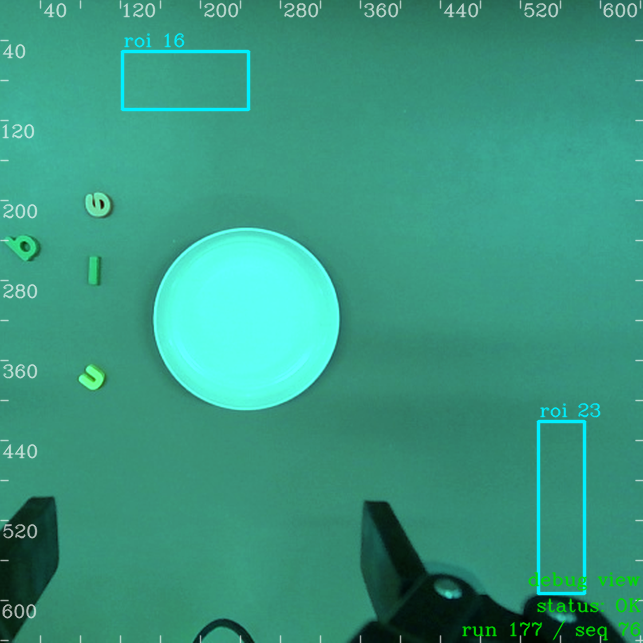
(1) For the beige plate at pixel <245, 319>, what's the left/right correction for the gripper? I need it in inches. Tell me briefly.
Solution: Estimate: 0.5 inches to the right.
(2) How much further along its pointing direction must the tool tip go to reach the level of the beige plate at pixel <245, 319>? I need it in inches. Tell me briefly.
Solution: Approximately 16.4 inches.
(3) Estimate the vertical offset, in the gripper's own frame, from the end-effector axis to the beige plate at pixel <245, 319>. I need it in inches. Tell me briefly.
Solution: You need 0.6 inches up.
